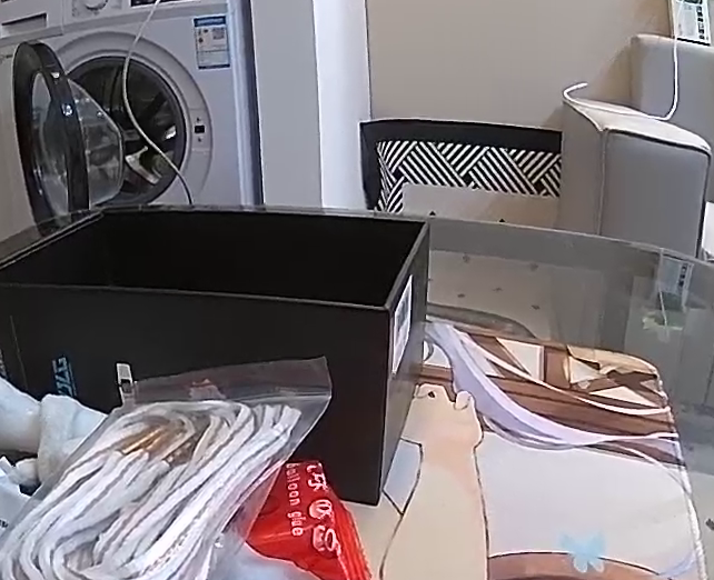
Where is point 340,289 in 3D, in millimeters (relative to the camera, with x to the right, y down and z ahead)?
(-8, 0, 330)

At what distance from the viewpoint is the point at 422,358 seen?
0.335 m

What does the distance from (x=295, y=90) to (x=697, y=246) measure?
797 millimetres

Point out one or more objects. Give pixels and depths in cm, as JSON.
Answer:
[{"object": "red packet", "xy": [300, 533], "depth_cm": 18.3}, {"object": "black box", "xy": [195, 322], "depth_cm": 22.8}]

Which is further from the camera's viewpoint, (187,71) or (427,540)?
(187,71)

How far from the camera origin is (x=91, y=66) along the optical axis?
134.6cm

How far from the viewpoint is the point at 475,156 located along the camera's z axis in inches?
70.87

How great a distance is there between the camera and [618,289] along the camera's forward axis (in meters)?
0.604

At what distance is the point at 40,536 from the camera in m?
0.146

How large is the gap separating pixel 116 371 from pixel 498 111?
1.672m

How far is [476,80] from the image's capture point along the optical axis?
174.8 cm

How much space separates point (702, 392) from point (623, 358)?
50 mm

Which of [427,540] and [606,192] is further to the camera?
[606,192]

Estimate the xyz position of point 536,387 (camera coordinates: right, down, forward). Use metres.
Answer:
(0.089, 0.044, 0.329)

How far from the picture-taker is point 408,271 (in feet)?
0.842

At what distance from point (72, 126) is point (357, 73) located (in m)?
0.804

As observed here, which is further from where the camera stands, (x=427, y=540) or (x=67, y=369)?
(x=67, y=369)

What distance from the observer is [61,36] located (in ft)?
4.356
